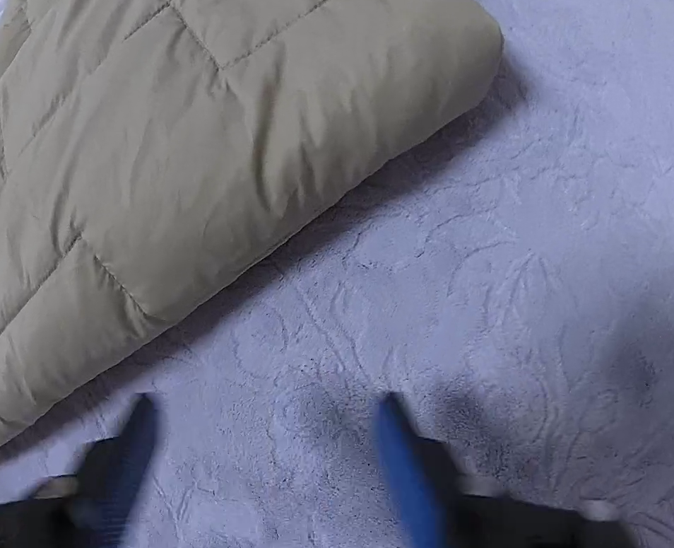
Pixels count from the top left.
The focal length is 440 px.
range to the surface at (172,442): 0.193 meters
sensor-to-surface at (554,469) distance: 0.136 meters
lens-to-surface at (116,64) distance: 0.153 meters
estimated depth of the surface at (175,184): 0.143 meters
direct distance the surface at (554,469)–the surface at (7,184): 0.272 meters
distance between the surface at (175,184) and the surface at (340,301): 0.077 meters
